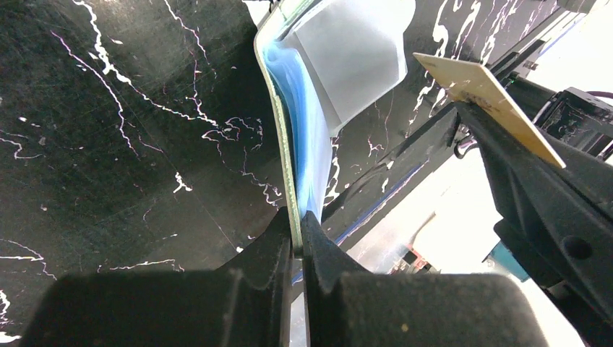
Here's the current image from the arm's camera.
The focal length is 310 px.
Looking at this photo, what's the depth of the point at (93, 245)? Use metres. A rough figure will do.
0.14 metres.

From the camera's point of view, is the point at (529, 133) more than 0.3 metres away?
No.

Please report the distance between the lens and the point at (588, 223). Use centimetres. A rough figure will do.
12 centimetres.

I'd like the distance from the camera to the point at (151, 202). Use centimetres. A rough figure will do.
15 centimetres.

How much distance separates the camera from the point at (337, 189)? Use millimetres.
282 millimetres.

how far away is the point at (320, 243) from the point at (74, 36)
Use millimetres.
96 millimetres.

